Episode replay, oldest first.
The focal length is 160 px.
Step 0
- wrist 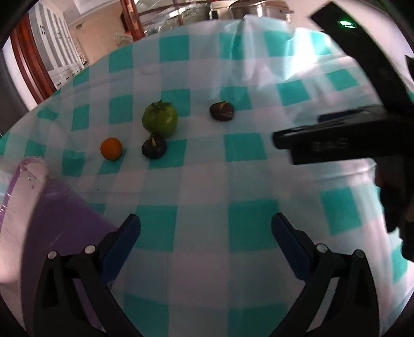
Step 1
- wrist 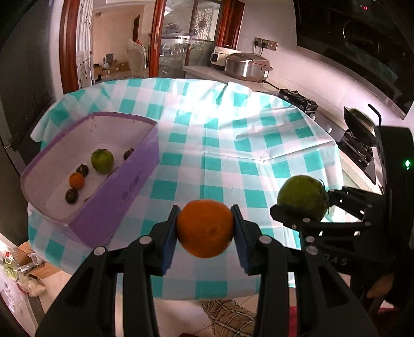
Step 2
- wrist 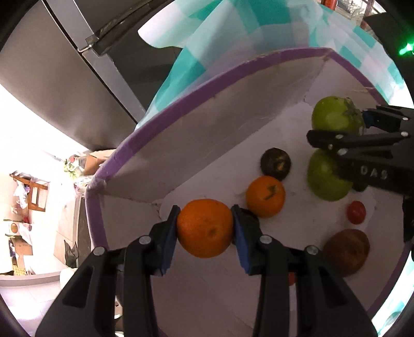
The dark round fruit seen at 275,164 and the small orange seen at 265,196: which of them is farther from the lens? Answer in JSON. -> {"estimate": "dark round fruit"}
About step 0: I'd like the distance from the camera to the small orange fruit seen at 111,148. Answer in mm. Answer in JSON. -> {"estimate_mm": 232}
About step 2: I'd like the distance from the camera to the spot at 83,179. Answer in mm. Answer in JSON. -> {"estimate_mm": 745}
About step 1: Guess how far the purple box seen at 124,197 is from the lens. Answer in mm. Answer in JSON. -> {"estimate_mm": 282}
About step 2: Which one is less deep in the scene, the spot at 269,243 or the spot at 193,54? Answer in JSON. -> {"estimate": "spot at 269,243"}
